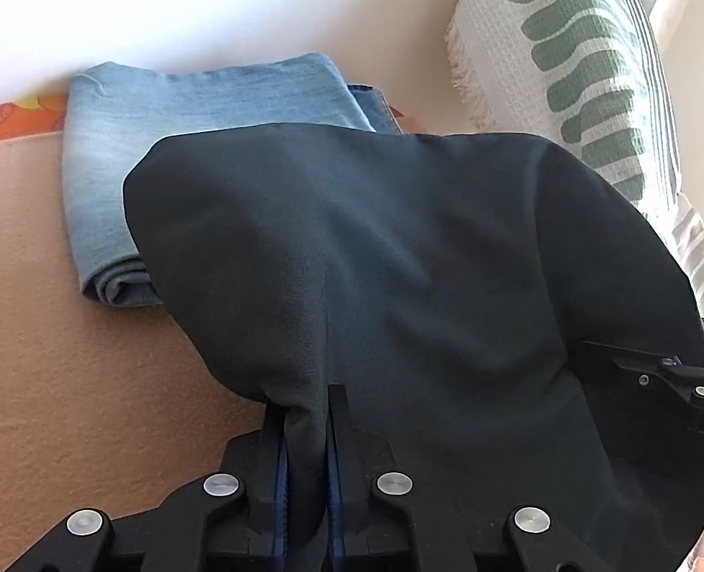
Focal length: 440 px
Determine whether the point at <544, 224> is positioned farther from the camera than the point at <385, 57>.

Nope

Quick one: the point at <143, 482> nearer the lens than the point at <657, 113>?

Yep

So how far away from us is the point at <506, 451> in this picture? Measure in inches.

6.8 inches

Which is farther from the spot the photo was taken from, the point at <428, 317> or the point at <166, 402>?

The point at <428, 317>

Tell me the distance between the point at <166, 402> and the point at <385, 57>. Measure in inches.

17.1 inches

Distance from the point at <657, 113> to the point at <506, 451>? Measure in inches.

25.6 inches

